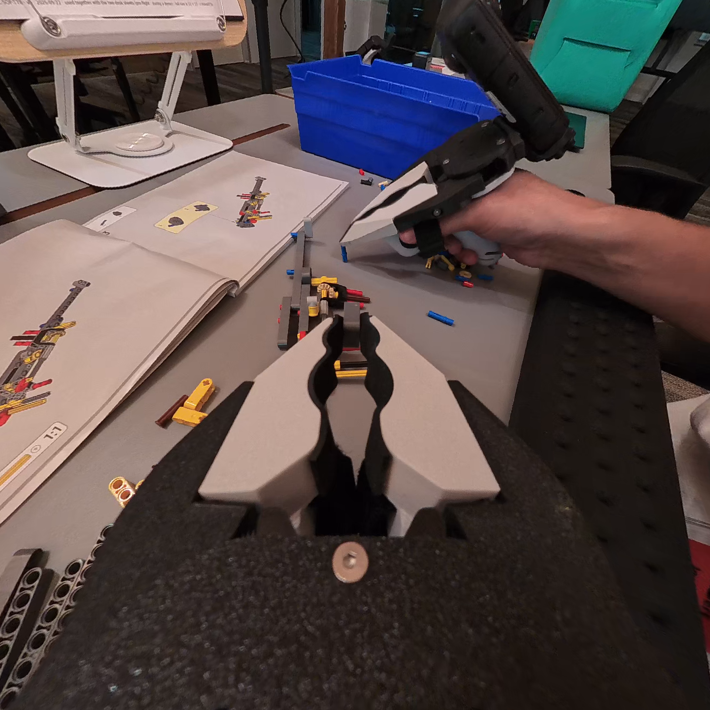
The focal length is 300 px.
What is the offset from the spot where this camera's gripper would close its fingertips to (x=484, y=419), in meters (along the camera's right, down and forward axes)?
(0.036, 0.032, -0.070)

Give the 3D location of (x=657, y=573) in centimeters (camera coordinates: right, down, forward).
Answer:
(14.9, 10.7, 14.7)

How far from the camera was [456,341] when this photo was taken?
10.24 inches

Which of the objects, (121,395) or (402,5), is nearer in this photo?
(121,395)

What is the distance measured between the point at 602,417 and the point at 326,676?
9.25 inches

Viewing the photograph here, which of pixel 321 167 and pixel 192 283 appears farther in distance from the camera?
pixel 321 167

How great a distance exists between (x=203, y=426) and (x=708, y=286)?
1.174ft

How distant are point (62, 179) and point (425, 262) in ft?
1.474

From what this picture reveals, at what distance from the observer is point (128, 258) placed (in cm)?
26.5

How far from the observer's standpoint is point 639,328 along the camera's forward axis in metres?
0.263

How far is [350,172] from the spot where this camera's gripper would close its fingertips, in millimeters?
413

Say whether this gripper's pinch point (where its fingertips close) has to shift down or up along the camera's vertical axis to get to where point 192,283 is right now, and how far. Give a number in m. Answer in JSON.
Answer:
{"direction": "up", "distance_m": 0.045}

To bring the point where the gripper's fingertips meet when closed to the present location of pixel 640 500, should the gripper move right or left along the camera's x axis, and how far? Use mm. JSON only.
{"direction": "right", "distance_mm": 161}

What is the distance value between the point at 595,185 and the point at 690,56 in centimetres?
610.3

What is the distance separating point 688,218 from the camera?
91.70 inches

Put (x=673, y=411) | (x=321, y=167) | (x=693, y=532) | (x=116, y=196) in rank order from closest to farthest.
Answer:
(x=693, y=532), (x=673, y=411), (x=116, y=196), (x=321, y=167)

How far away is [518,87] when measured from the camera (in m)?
0.194

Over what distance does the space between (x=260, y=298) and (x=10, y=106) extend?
6.431 feet

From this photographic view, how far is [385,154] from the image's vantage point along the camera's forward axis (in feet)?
1.430

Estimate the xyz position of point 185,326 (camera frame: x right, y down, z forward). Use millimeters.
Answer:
(-127, -21, 222)

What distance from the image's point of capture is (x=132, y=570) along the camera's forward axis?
0.052 meters

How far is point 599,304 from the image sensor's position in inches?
11.02

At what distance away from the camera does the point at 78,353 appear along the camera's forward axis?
0.208 meters

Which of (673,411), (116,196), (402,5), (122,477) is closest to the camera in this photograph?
(122,477)

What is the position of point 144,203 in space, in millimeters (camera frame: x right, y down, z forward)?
(-240, -172, 338)

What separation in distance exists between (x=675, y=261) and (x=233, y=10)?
570mm
